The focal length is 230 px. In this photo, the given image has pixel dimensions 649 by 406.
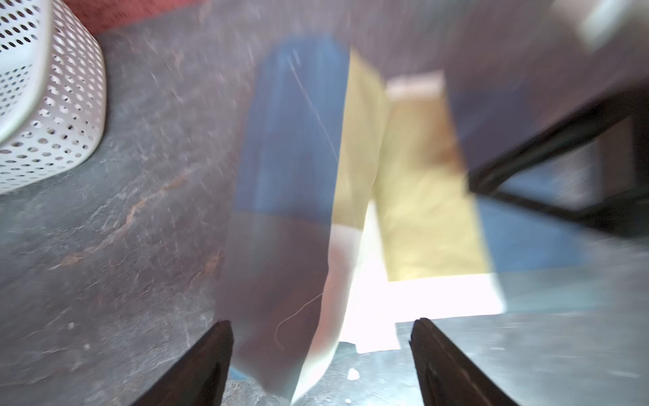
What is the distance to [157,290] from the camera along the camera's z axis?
0.236m

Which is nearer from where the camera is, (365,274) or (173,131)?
(365,274)

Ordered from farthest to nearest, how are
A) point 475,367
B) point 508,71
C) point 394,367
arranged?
point 508,71
point 394,367
point 475,367

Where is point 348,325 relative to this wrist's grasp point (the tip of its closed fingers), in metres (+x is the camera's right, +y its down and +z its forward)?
(0.024, 0.058, 0.116)

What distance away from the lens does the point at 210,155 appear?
267 millimetres

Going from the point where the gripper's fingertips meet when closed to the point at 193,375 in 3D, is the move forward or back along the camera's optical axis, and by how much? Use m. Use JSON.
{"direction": "back", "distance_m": 0.028}

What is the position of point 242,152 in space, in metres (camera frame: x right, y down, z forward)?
(-0.093, -0.052, 0.264)

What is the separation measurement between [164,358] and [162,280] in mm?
69

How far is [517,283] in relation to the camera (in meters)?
0.206

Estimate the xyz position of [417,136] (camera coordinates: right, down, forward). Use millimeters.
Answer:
(104, -65, 248)

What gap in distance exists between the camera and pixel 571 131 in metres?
0.124

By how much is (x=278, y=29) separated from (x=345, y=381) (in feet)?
1.262

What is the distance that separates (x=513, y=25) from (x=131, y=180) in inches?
19.13

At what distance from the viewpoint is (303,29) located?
298 millimetres

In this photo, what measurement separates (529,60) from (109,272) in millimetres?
516

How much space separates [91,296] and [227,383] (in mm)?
173

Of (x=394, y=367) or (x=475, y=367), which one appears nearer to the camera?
(x=475, y=367)

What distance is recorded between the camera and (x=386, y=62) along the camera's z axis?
10.79 inches

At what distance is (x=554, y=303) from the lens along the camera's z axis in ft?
0.655

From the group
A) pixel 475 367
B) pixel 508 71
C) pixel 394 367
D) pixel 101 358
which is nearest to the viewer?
pixel 475 367

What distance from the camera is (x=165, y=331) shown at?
22.5cm

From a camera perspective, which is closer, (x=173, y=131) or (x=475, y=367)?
(x=475, y=367)

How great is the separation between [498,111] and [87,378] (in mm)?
493

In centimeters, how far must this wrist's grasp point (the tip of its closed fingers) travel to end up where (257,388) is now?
16.6

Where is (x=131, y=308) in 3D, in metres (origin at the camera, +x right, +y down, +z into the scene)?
(-0.198, 0.104, 0.234)

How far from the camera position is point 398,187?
0.776 feet

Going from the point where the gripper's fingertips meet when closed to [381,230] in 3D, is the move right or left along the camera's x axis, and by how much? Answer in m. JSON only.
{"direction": "right", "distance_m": 0.059}
